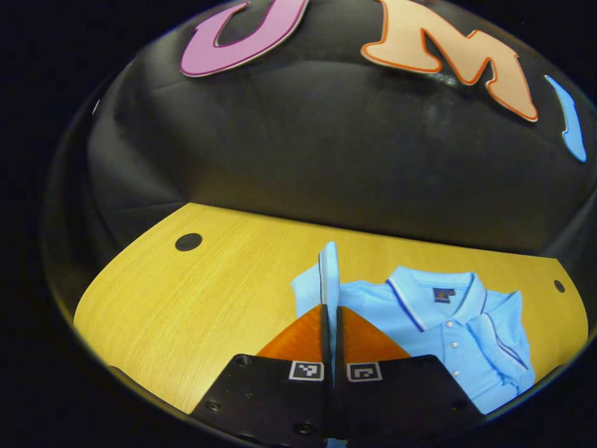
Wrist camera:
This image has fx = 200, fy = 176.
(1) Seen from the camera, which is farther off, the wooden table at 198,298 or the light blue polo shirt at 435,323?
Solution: I think the wooden table.
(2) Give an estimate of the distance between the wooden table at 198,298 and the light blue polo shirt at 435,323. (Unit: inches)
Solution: Roughly 11.2 inches.
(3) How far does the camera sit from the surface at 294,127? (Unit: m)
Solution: Roughly 0.252 metres from the viewpoint.
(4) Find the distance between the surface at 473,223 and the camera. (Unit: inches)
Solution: Roughly 10.1 inches from the viewpoint.
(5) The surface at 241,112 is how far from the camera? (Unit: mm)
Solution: The depth is 252 millimetres.
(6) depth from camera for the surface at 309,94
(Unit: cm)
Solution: Roughly 21.4 centimetres.
